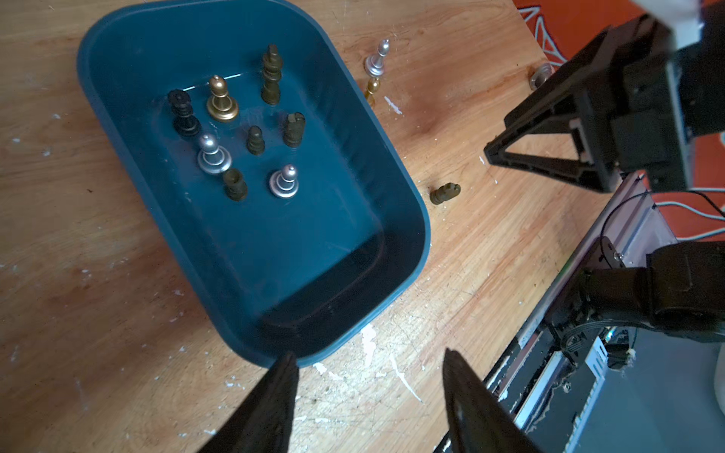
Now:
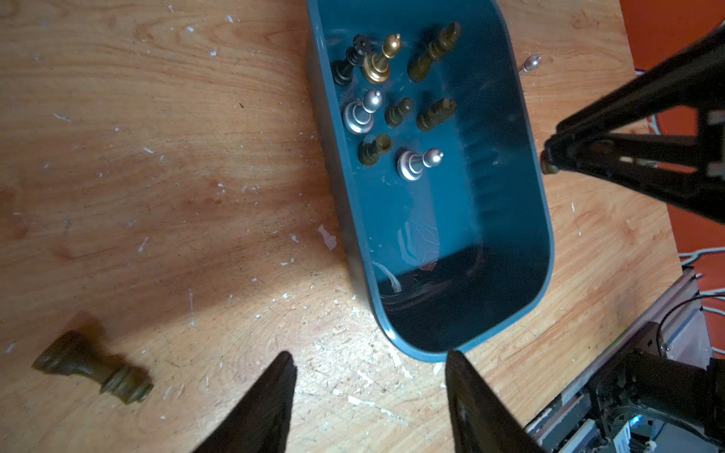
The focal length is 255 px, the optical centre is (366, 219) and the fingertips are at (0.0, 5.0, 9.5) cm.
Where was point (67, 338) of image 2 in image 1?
out of view
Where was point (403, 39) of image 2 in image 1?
[232, 75]
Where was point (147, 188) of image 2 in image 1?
[6, 300]
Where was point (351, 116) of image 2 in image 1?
[203, 162]
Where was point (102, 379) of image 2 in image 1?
out of view
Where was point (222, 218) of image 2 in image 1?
[94, 300]
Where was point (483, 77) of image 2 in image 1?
[327, 80]
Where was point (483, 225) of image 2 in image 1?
[379, 211]
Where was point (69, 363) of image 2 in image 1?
out of view
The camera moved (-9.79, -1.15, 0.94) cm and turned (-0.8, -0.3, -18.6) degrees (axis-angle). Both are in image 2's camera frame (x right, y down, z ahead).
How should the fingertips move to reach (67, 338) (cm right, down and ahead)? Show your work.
Same point in image 1: out of view, so can't triangulate
Depth by eye ≈ 12.5 cm
Right of the camera ≈ -14.8 cm
Down from the camera ≈ 5.5 cm
Offset = (right, down, depth) − fingertips = (-14.8, 5.5, 12.5) − (0.0, 5.0, 9.5) = (-14.8, 0.5, 3.0) cm
Between the fingers? no
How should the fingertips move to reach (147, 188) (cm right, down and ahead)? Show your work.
Same point in image 1: (6, 300)
Lens distortion: small
Corrected for the turn = (6, 300) rotated by (0.8, 0.3, 18.6) degrees = (4, 178)
Disparity in x = 4 − 147 = -143 px
Pixels from centre = 4 − 366 = -362 px
Depth = (focal length × move right − pixels from centre × move ahead) / disparity = (255 × (-9.79) − (-362) × 0.94) / (-143) = (-2496.45 − (-340.28)) / (-143) = -2156.17 / (-143) = 15.1 cm
Right of the camera ≈ -13.1 cm
Down from the camera ≈ -1.7 cm
Offset = (right, down, depth) − fingertips = (-13.1, -1.7, 15.1) − (0.0, 5.0, 9.5) = (-13.1, -6.7, 5.6) cm
Between the fingers? no
